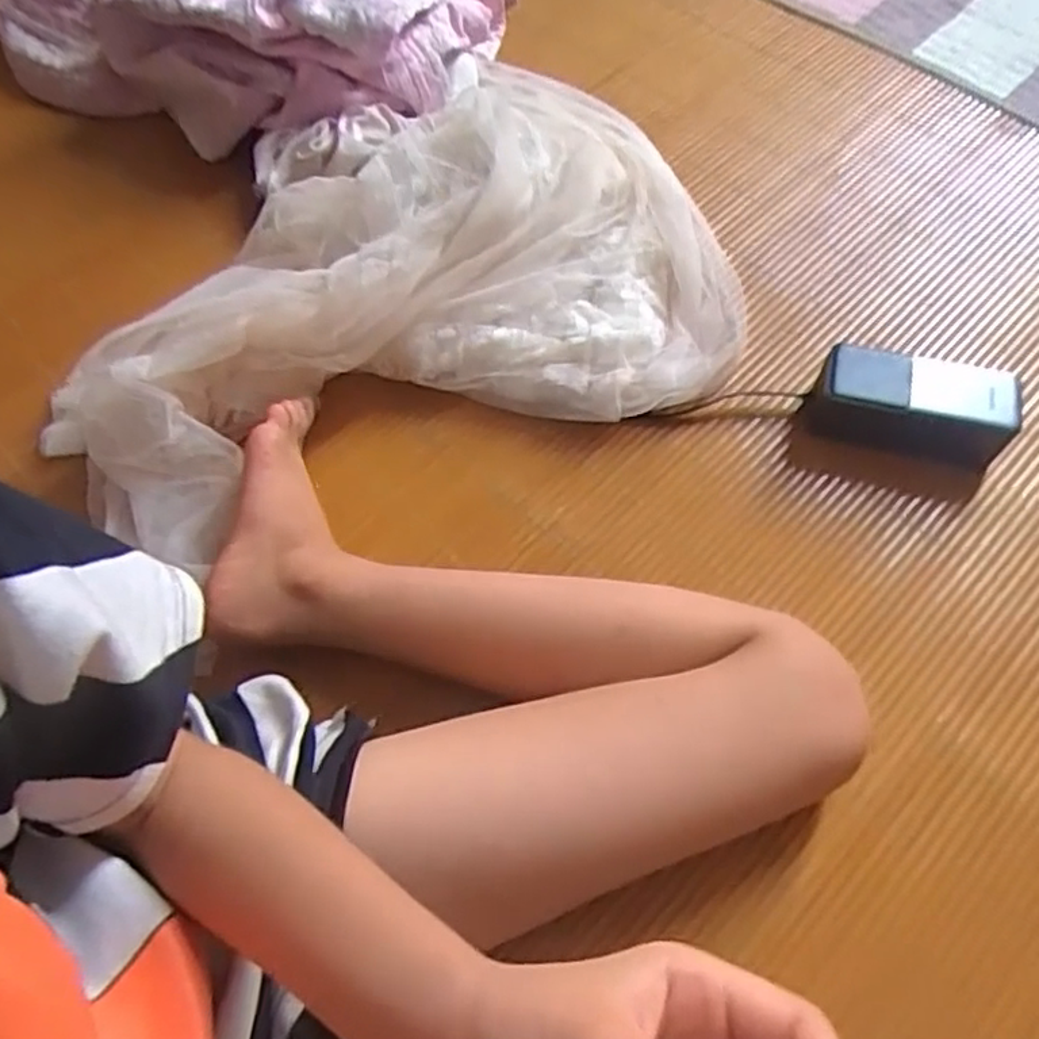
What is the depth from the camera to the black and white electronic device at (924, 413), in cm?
57.8
